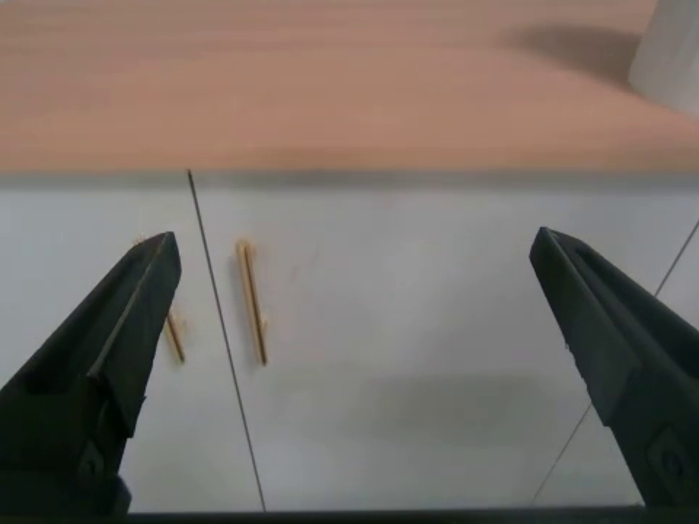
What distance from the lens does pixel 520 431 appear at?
0.590m

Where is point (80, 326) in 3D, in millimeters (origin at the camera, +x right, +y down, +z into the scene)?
(-52, 12, 88)

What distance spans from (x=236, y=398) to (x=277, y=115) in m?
0.312

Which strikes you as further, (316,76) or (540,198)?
(316,76)

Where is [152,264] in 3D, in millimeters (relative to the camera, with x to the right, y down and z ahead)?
(-47, 1, 111)

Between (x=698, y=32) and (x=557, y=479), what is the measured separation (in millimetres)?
601

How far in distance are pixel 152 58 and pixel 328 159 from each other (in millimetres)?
292

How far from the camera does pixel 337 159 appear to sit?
318mm

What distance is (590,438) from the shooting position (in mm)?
609

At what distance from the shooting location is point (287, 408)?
0.535m

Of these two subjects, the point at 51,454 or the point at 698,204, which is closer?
the point at 51,454

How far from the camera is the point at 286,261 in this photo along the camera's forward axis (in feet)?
1.253

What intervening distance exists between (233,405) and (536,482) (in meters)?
0.463

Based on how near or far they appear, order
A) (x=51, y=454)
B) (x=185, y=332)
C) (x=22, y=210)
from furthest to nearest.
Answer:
(x=185, y=332) → (x=22, y=210) → (x=51, y=454)

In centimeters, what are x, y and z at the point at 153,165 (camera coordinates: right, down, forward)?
(-13.3, -6.6, 31.6)

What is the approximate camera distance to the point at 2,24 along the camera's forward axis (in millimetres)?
620

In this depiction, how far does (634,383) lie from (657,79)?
384 mm

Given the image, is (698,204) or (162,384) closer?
(698,204)

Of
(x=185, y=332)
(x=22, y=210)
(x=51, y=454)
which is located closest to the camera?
(x=51, y=454)

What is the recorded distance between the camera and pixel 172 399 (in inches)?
20.29

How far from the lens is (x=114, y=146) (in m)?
0.322

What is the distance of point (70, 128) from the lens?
1.134 ft

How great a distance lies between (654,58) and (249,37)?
41.1 centimetres
